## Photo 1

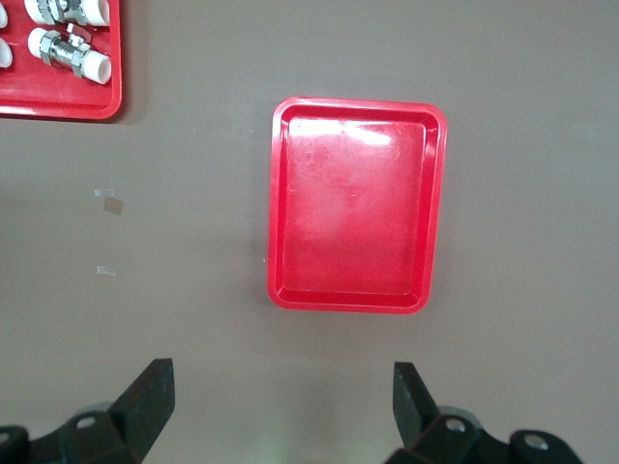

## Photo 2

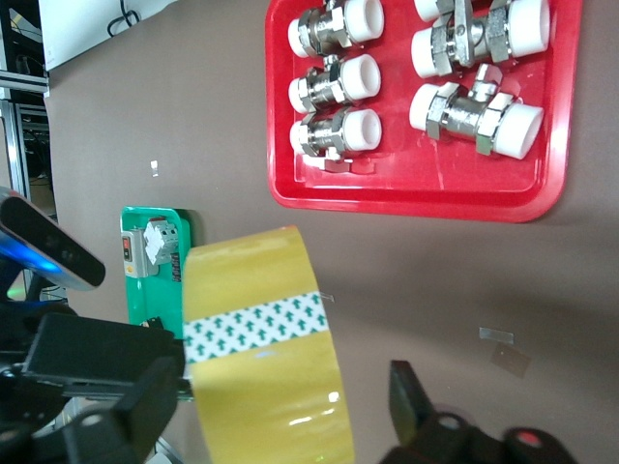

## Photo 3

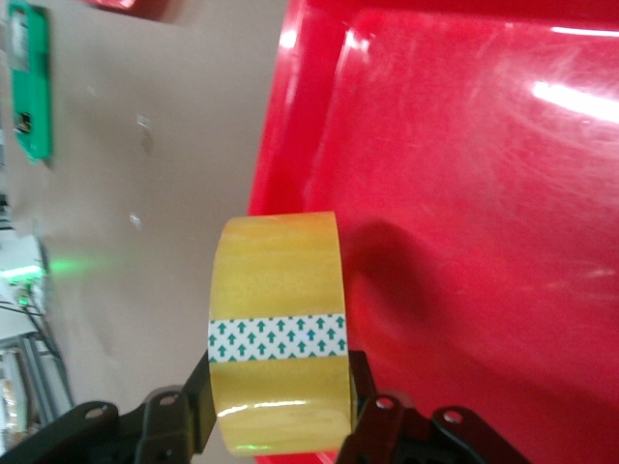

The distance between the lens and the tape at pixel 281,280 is 13.4 cm.
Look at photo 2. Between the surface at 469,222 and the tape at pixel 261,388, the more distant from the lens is the surface at 469,222.
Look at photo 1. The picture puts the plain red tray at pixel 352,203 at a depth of 60.7 cm.
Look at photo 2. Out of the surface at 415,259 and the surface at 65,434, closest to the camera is the surface at 65,434.
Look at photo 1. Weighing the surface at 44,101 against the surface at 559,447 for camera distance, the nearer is the surface at 559,447.
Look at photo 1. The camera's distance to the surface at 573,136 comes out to 59.3 cm.
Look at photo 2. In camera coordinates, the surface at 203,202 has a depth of 64.2 cm.
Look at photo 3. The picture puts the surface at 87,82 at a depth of 57.9 cm.
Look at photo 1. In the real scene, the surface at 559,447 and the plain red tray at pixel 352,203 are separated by 52.3 cm, point to point.
